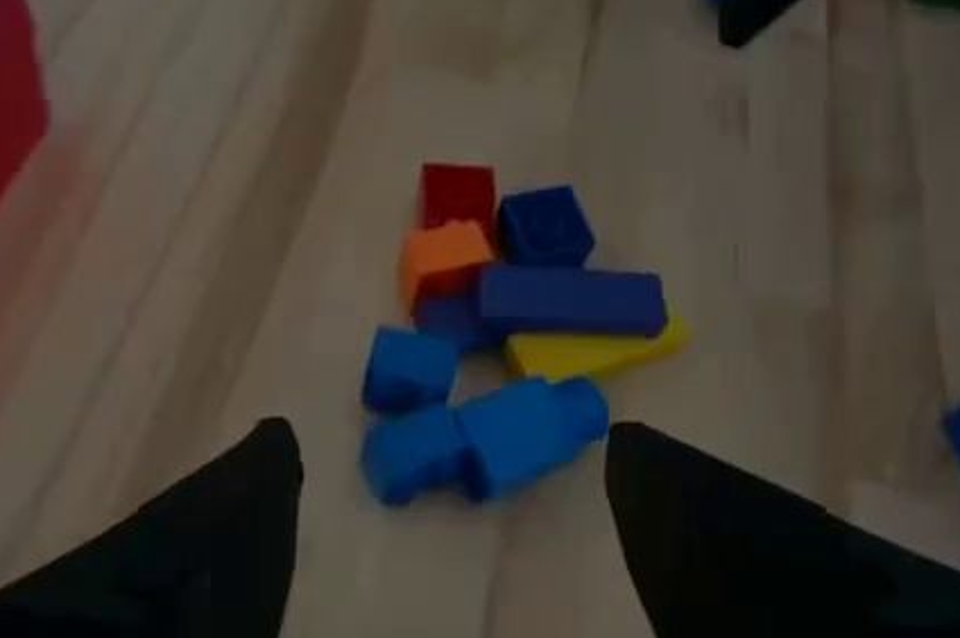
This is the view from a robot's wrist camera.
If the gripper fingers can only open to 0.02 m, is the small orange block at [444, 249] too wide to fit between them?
Yes.
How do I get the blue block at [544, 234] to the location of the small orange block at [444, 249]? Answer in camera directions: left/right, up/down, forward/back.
0.044 m left, 0.009 m down and 0.018 m back.
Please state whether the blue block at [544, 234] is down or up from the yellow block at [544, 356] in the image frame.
Up.
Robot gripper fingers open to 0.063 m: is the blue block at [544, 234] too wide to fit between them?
No.
